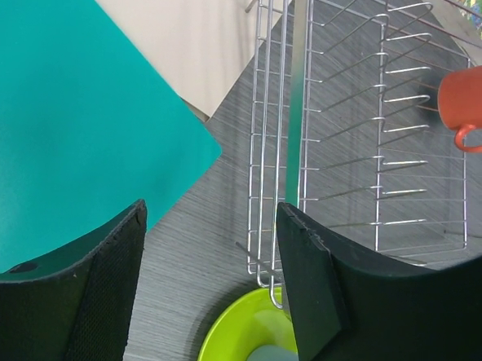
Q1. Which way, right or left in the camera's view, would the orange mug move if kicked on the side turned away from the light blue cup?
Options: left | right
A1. left

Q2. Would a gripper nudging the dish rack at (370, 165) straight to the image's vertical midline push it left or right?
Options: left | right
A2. left

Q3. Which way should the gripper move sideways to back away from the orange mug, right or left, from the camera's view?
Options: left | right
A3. left

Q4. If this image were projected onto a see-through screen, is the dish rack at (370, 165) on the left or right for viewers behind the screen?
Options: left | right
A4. left

